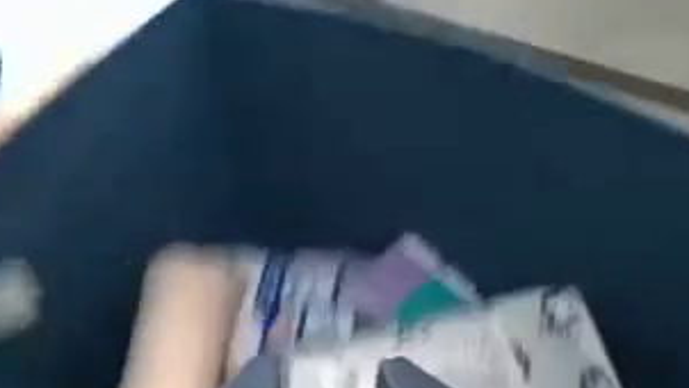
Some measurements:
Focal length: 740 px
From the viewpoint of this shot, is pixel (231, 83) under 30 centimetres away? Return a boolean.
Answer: False
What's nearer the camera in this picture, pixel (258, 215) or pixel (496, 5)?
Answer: Pixel (258, 215).
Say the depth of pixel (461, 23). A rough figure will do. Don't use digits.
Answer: Two hundred thirty-two centimetres.
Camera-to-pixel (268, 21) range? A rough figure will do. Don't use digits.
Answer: Forty-seven centimetres.
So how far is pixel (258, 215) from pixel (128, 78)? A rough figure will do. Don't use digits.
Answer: Seventeen centimetres.
